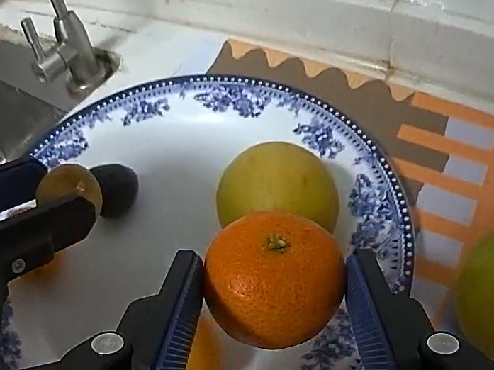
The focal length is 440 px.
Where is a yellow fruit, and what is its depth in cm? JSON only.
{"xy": [273, 175], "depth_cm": 15.7}
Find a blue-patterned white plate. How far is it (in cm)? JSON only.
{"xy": [178, 130], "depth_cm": 24.0}
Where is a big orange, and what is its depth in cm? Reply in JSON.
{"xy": [273, 268], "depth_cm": 10.4}
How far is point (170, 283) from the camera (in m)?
0.096
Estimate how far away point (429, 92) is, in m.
0.250
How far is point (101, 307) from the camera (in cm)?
17.1
